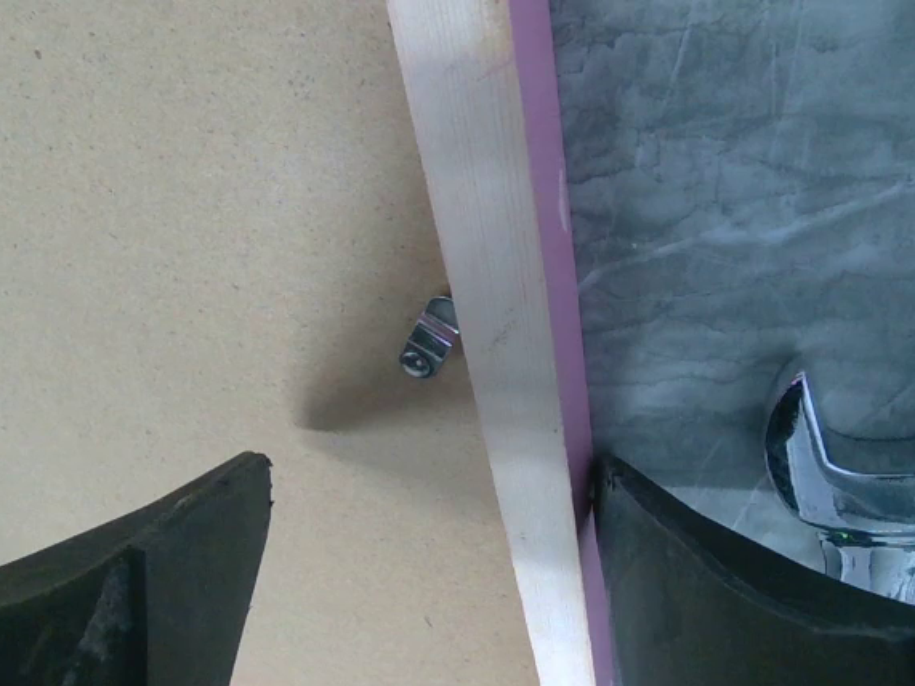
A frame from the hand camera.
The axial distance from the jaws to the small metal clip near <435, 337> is 15 millimeters.
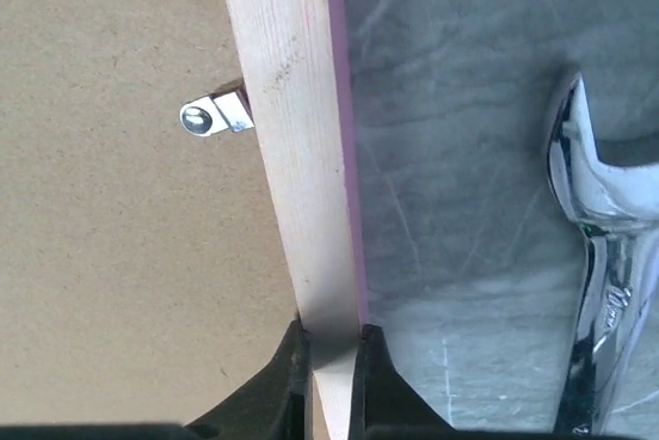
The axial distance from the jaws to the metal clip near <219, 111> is 13 millimeters.
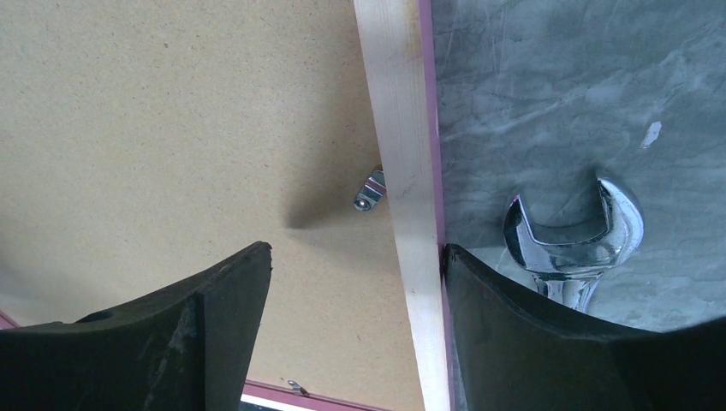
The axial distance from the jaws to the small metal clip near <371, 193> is 14 millimeters.
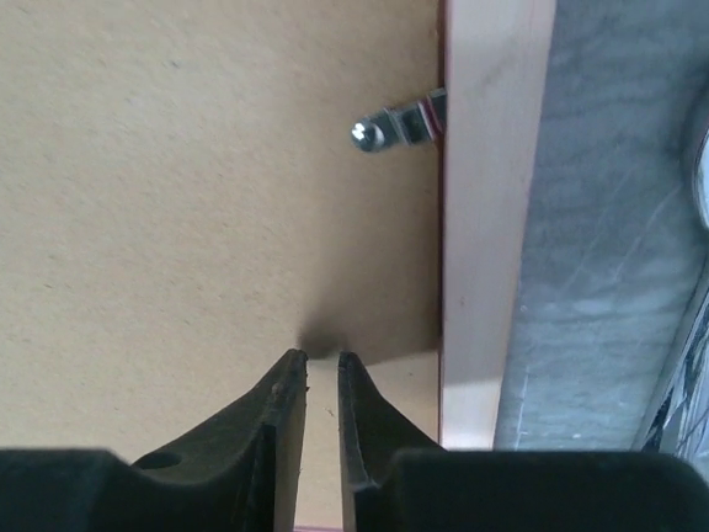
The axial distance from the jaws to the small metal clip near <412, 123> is 8 millimeters.
